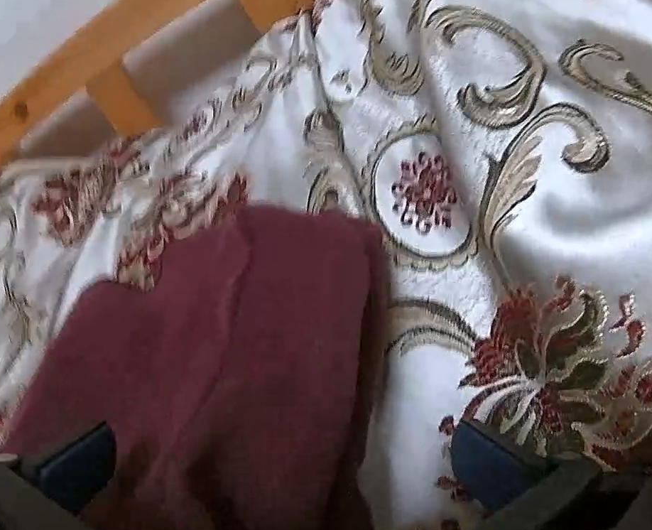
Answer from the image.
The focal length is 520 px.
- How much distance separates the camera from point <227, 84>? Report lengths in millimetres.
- About 451 millimetres
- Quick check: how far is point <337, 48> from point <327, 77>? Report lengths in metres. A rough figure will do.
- About 0.03 metres
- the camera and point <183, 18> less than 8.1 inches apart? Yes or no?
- No
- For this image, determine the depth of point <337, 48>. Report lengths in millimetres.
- About 323 millimetres
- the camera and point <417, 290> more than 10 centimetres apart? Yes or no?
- Yes
